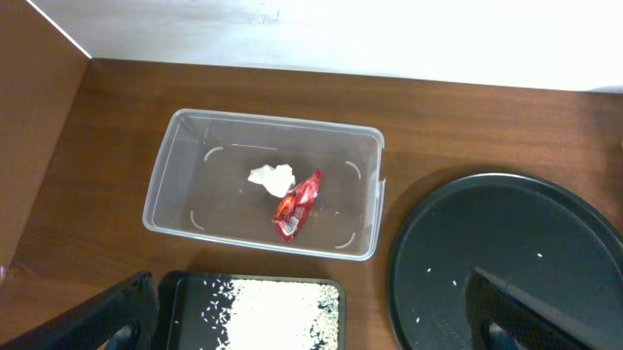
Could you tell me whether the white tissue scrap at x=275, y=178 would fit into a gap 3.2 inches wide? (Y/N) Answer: Y
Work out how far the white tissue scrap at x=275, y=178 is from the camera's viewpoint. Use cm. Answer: I'd estimate 49.9 centimetres.
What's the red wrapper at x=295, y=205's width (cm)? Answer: Probably around 4.6 centimetres.
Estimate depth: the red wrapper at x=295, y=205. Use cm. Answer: The depth is 49.3 centimetres.
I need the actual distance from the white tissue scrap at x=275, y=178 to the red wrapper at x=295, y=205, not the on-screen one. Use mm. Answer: The distance is about 53 millimetres.
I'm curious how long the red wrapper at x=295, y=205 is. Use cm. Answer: Estimated 11.3 centimetres.
